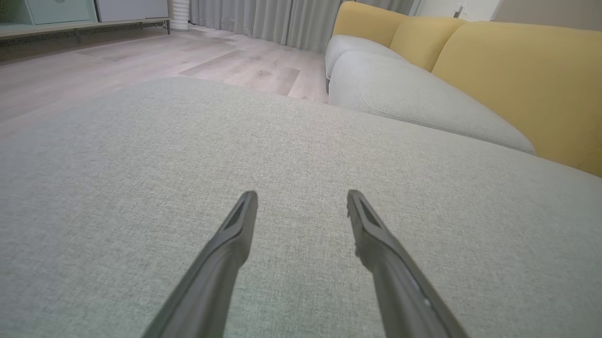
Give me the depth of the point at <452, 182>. Approx. 0.254m.
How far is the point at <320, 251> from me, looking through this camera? Approx. 0.162m.
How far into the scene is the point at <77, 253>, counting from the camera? Approx. 0.133m.
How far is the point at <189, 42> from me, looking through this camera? Approx. 2.258m.
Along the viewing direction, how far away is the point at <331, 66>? Approx. 1.661m.
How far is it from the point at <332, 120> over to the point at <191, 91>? Approx. 0.219m.
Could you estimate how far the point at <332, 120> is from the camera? Approx. 0.340m.
